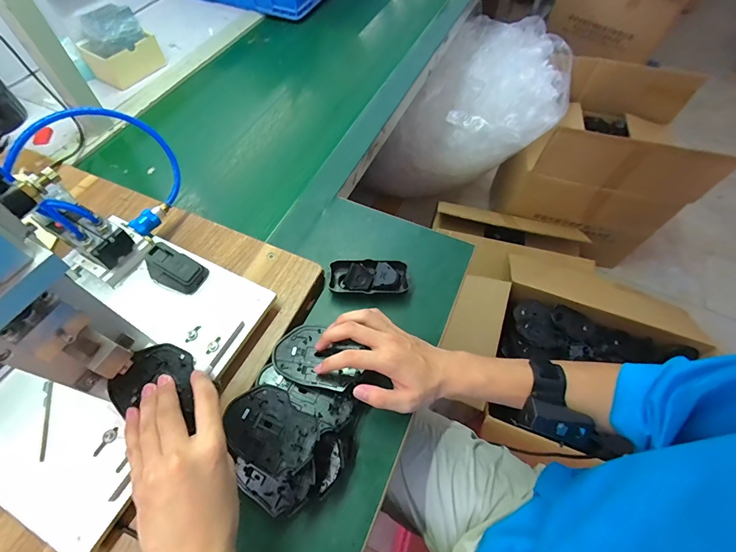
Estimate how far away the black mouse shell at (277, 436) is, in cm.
38.5
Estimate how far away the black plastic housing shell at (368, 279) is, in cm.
50.9
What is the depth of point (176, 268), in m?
0.424
